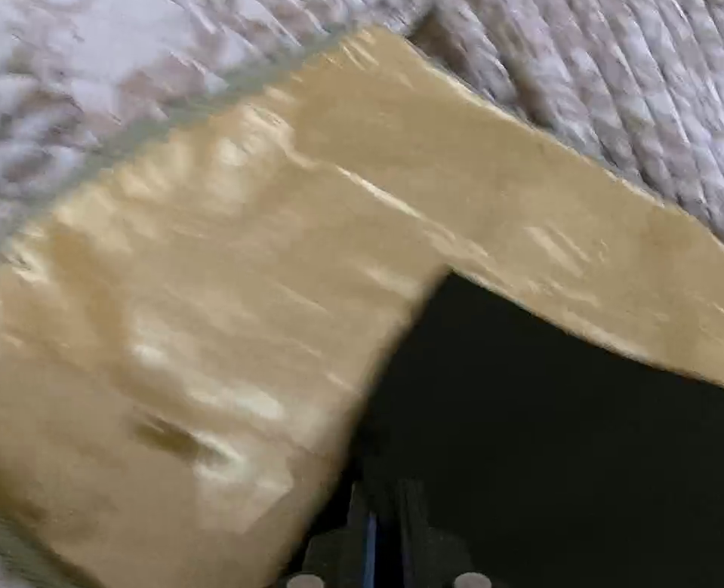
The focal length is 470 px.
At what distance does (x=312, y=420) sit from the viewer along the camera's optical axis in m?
0.148

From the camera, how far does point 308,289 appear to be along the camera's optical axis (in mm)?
191

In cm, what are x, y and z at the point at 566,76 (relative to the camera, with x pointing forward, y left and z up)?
(41.2, -20.6, 23.5)

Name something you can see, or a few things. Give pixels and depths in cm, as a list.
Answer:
- shiny yellow mat (176, 321): 16.3 cm
- black pants (651, 495): 14.9 cm

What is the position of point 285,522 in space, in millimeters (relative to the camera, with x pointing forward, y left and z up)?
(121, 23, -65)

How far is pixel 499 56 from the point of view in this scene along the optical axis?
42.6 cm

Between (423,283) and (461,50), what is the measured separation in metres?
0.344

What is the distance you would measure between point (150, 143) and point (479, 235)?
18.6 cm

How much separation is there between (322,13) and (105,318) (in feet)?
1.006

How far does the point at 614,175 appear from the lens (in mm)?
407

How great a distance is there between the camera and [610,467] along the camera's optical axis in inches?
6.17

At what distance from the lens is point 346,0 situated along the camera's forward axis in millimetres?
362

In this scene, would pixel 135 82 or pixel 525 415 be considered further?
pixel 135 82

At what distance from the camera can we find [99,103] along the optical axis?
18.8 centimetres

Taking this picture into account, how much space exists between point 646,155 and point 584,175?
0.112 metres

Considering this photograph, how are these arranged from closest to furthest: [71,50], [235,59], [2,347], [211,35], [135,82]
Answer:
1. [2,347]
2. [71,50]
3. [135,82]
4. [211,35]
5. [235,59]

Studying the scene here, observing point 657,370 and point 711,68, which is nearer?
point 657,370

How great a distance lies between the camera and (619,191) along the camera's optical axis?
1.264ft
